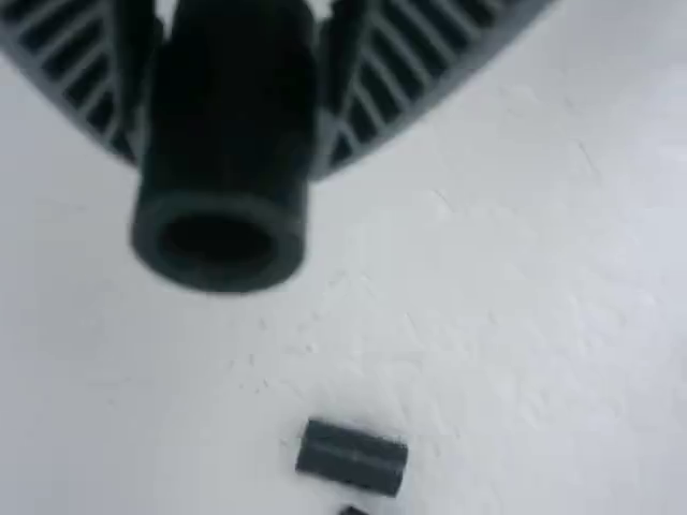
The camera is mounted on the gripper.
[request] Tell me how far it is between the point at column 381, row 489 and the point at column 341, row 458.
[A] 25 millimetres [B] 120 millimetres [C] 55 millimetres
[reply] A
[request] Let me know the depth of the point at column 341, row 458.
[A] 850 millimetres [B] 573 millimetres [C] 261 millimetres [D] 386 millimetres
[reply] C
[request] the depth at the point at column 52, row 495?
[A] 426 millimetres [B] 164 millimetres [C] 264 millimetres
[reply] C
